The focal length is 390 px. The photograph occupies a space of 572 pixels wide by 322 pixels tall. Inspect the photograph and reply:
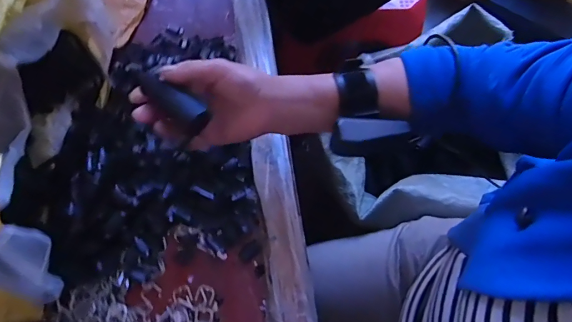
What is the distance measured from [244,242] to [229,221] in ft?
0.095

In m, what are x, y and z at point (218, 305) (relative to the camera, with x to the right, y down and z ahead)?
(-0.070, 0.150, 0.408)

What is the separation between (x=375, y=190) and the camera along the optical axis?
71.7 cm

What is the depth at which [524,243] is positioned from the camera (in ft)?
0.797

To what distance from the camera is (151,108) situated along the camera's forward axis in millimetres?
339

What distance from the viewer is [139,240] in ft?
1.402

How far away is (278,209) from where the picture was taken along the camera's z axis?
0.431 m

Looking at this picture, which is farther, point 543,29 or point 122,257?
point 543,29

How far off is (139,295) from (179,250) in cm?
6.0

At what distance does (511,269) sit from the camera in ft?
0.781

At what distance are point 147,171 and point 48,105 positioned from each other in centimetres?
16.4

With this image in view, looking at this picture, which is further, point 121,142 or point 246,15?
point 246,15

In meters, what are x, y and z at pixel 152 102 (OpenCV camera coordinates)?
(-0.115, -0.051, 0.339)

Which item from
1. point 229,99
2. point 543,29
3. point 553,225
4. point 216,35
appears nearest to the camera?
point 553,225

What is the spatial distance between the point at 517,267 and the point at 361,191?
1.064 feet

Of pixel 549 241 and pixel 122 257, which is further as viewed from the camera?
pixel 122 257

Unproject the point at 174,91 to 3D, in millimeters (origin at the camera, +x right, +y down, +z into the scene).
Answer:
(-93, -58, 328)

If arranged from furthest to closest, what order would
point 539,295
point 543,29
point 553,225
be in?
point 543,29 → point 553,225 → point 539,295

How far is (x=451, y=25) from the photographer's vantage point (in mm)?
699

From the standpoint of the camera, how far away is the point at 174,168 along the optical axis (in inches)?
17.14

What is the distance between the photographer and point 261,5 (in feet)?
1.811

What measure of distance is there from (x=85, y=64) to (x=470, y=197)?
1.859 ft

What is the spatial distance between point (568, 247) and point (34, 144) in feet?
1.690
